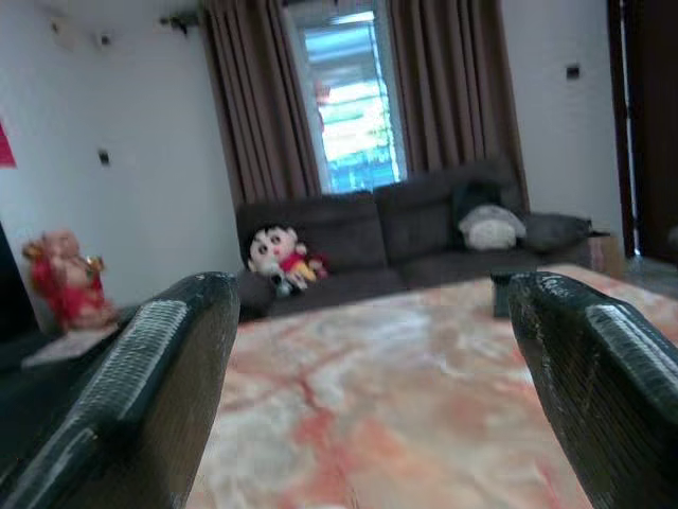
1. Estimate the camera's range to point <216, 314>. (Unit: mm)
81
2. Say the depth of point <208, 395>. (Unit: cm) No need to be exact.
8
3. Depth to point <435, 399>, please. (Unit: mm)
477
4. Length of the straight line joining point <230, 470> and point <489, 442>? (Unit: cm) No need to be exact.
25
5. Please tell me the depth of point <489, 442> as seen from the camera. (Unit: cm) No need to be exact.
39
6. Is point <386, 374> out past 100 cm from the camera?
no
